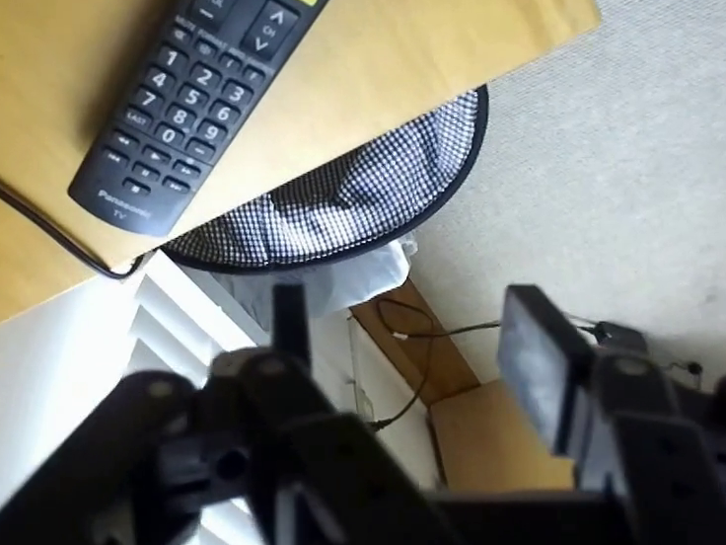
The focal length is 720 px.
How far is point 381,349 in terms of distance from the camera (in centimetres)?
156.8

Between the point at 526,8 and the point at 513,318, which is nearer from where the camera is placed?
the point at 513,318

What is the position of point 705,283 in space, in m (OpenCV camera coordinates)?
(0.674, 0.021, 1.546)

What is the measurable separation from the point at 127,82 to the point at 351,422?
0.223 metres

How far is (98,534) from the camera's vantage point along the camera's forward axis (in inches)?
3.35

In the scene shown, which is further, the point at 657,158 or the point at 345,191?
the point at 657,158

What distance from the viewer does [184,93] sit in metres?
0.280

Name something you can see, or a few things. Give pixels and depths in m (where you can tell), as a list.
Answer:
- mesh bin (409, 164)
- black remote (213, 71): 0.276 m

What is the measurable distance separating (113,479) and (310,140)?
25.4 cm

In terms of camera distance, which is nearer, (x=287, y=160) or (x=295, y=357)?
(x=295, y=357)

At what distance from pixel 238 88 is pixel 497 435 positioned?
1.395 meters

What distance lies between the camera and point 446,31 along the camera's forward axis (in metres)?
0.304

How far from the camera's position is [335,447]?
0.318 ft

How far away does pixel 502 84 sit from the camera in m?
1.182

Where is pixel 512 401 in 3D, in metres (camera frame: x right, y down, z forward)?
(0.313, 0.274, 1.609)

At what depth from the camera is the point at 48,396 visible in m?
0.518

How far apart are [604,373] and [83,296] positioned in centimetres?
53.7

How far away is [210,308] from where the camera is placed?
77.0 centimetres
